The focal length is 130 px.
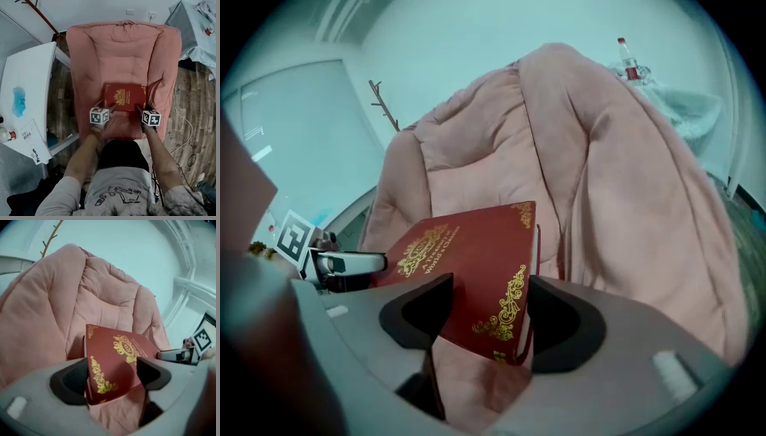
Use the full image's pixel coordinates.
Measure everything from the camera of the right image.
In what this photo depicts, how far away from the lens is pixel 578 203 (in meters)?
0.154

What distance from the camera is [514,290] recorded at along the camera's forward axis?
0.079 meters

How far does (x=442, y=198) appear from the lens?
0.367m

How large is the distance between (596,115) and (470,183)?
29.9 centimetres

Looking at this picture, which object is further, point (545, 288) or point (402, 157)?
point (402, 157)

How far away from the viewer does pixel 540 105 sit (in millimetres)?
187

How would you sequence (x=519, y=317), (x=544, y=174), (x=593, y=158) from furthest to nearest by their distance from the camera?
(x=544, y=174) → (x=593, y=158) → (x=519, y=317)

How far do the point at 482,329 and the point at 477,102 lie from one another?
0.402 m

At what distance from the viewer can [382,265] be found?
0.450ft

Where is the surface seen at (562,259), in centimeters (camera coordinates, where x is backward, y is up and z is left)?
(-20.9, -8.0, -12.8)

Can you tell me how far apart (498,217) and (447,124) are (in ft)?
1.078

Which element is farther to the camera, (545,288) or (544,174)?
(544,174)

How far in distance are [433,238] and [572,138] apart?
0.769 feet

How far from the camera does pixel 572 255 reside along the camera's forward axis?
148mm

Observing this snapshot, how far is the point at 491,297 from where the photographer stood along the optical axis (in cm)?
8.1

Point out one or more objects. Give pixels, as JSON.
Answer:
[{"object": "cushion", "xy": [630, 188]}]

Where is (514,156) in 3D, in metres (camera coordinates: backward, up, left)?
(-0.265, 0.127, -0.051)

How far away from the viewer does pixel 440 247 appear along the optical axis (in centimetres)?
13.5
